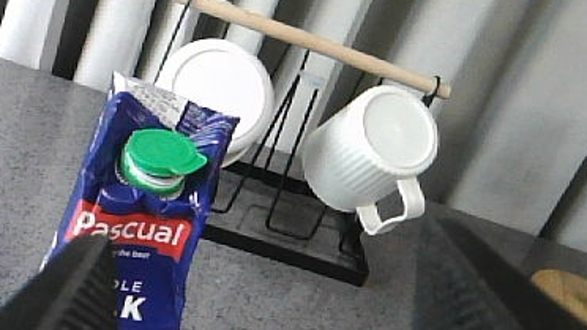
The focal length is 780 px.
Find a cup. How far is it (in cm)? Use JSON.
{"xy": [368, 153], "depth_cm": 58.5}
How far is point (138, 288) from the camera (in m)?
0.337
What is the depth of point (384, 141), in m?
0.596
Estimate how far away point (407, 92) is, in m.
0.621
